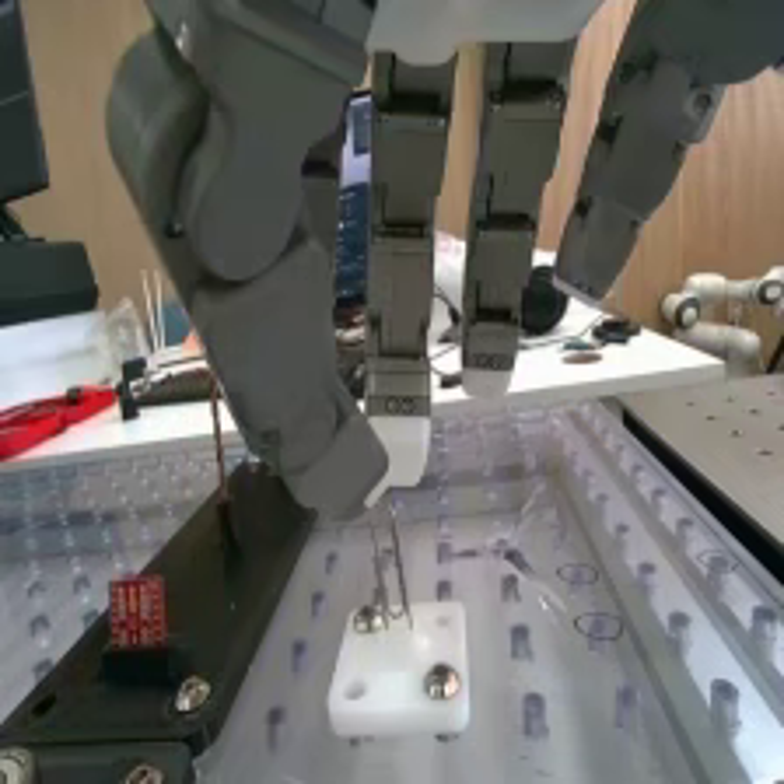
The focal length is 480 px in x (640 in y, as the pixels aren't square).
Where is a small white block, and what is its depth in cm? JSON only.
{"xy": [397, 708], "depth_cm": 13.1}
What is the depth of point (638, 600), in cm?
16.3
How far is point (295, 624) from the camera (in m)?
0.179
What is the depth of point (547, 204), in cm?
237.9
